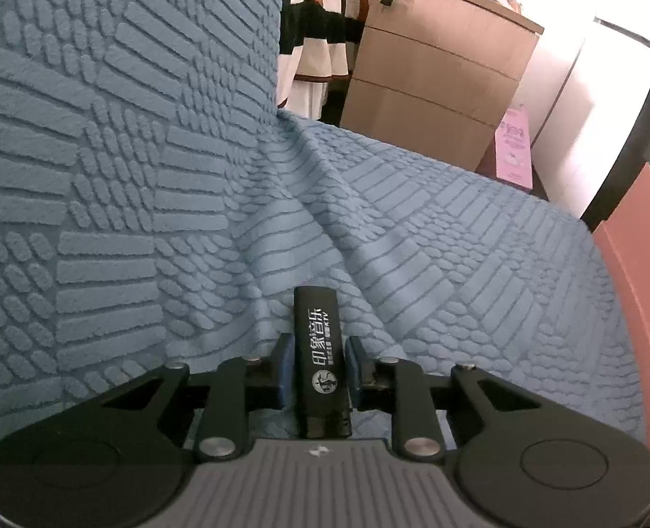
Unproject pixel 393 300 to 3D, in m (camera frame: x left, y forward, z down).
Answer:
(-0.042, 0.210, 0.023)

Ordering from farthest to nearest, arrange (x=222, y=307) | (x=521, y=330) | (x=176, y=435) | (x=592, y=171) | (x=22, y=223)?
(x=592, y=171) > (x=521, y=330) > (x=222, y=307) > (x=22, y=223) > (x=176, y=435)

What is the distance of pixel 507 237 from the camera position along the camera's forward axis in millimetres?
271

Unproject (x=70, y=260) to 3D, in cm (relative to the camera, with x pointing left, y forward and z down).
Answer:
(11.3, 12.4, -0.1)

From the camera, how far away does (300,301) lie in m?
0.166

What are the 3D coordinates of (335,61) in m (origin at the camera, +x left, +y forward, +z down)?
(-0.025, 0.693, -0.460)

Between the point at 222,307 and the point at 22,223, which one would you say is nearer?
the point at 22,223

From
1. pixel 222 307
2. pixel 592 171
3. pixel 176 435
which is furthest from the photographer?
pixel 592 171

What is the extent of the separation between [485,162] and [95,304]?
1.186m

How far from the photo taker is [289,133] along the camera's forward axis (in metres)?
0.310

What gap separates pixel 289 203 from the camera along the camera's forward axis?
0.813 ft

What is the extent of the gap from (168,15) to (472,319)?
0.258 m

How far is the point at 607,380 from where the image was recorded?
0.188 metres

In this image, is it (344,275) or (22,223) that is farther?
(344,275)

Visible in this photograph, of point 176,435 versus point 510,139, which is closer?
point 176,435

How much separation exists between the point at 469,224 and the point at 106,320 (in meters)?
0.269

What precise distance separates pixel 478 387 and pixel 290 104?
0.611 metres

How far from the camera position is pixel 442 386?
0.094m

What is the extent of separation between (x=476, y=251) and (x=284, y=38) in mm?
342

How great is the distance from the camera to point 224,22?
187 mm

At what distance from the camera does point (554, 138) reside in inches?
40.66

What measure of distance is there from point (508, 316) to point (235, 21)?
11.20 inches

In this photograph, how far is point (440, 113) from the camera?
822 millimetres
